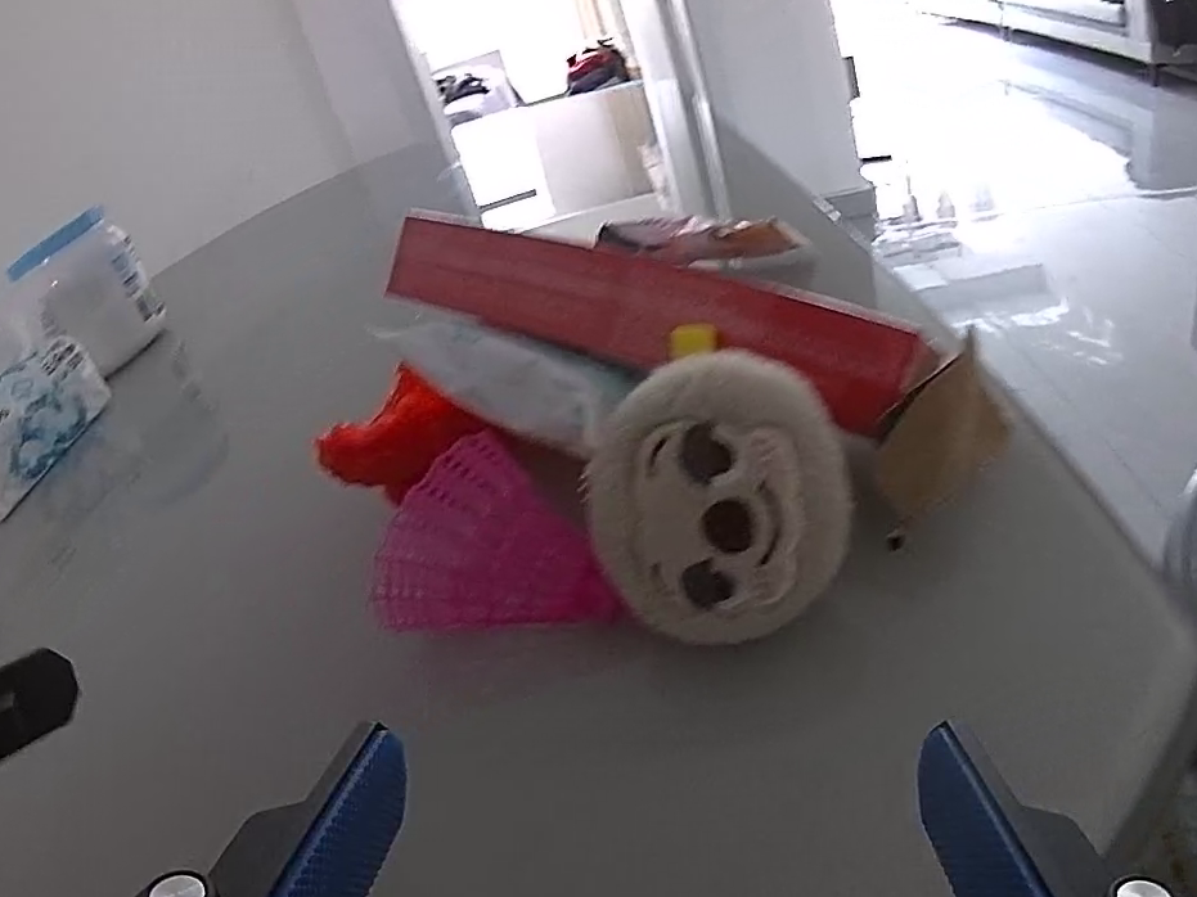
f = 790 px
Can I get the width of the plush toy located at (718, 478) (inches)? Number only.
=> 2.6
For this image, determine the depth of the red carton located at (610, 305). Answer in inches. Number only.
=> 9.9
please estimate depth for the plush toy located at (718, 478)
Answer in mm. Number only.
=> 189
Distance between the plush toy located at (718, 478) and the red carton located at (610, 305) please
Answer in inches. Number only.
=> 3.7
